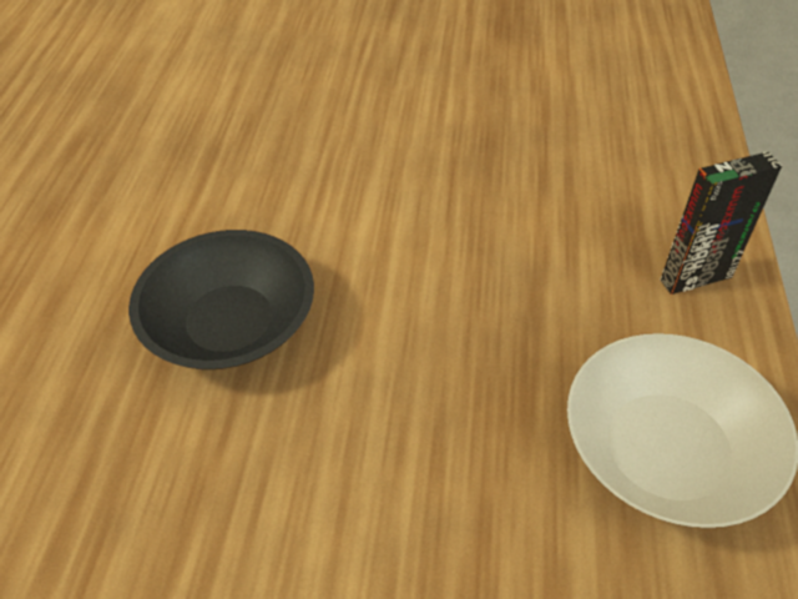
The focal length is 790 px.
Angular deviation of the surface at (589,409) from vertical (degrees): 48 degrees
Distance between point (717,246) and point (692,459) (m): 0.099m
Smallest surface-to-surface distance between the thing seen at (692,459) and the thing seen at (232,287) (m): 0.113m
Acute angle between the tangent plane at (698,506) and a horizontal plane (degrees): 38 degrees
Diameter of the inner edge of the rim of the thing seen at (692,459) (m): 0.082m
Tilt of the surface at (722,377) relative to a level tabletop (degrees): 45 degrees
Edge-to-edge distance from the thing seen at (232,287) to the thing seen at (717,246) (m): 0.161m
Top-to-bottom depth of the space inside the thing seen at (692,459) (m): 0.017m
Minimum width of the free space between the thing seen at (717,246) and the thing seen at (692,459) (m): 0.042m
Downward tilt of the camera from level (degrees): 49 degrees
